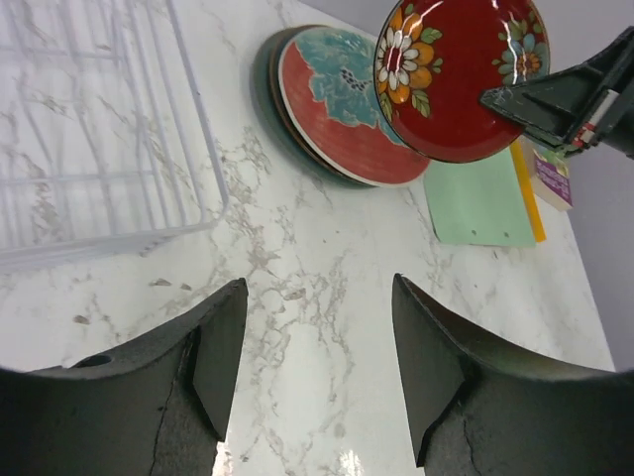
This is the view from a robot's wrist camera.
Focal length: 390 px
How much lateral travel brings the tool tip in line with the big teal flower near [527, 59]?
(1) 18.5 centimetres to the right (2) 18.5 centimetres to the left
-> 1
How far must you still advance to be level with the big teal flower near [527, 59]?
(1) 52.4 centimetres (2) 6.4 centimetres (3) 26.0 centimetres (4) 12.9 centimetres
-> 3
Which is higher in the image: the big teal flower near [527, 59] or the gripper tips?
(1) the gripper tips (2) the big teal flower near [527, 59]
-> 2
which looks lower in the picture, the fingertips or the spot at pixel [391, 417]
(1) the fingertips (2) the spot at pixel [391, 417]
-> 2
